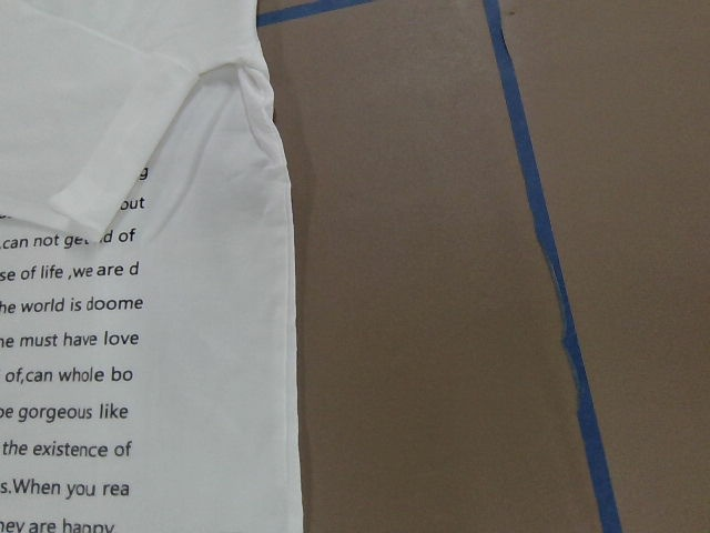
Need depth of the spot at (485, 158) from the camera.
32.3 centimetres
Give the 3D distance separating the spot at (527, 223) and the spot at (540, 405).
10.7 centimetres
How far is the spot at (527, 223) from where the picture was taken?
31.1 centimetres
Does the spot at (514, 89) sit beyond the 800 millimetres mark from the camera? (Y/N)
N
